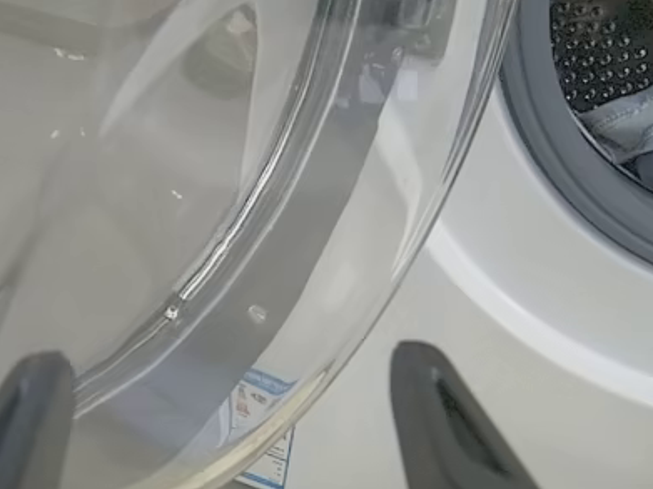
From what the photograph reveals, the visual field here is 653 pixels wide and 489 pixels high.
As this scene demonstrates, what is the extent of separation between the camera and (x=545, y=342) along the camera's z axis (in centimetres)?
49.0

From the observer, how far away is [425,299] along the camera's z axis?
19.26 inches

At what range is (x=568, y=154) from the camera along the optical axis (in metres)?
0.448

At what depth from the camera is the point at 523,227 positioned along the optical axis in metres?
0.469

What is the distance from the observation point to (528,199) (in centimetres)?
45.9

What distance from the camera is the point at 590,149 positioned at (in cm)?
45.5

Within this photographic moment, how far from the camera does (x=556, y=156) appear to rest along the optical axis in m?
0.447
